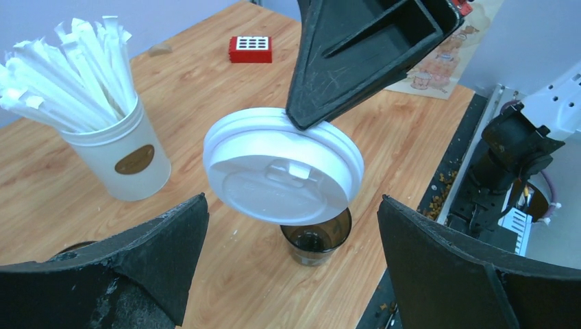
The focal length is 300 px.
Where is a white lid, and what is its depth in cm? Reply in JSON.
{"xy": [285, 171], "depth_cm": 14.1}
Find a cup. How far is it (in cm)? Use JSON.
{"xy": [120, 150], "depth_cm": 38.8}
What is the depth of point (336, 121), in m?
0.598
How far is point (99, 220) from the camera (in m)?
0.449
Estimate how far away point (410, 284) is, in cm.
10.9
